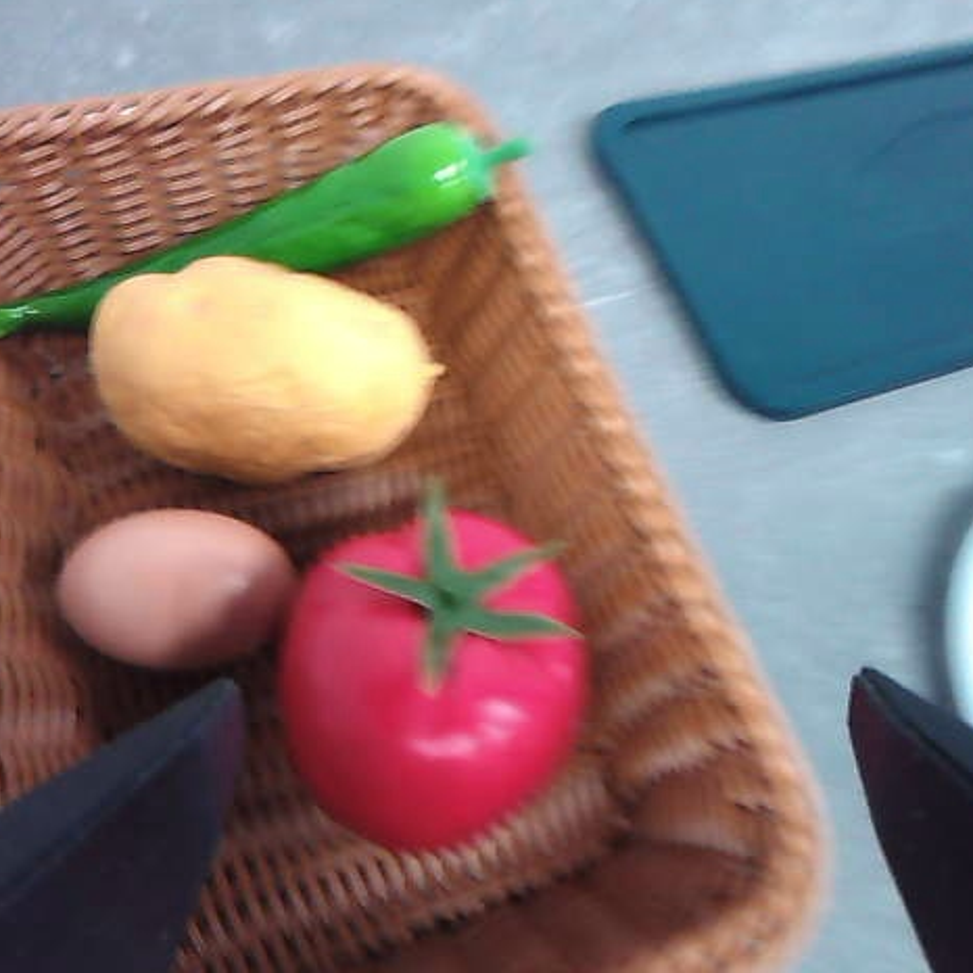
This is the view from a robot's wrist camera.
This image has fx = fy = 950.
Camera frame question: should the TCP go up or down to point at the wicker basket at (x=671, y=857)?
Down.
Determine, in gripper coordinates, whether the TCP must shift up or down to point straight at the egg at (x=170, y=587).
Down.
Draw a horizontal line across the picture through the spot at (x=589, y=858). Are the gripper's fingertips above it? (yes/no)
Yes.
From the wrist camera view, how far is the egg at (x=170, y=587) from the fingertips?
16.1 cm.
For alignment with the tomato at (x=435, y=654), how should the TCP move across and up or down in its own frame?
Left 2.7 cm, down 4.3 cm.
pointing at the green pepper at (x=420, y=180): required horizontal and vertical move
Left 4.1 cm, up 5.3 cm.
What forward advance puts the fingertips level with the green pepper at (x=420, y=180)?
20.1 cm.
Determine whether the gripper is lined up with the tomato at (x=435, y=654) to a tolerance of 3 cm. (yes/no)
No.
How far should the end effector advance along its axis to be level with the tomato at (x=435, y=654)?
8.3 cm.
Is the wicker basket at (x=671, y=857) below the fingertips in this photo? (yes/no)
Yes.
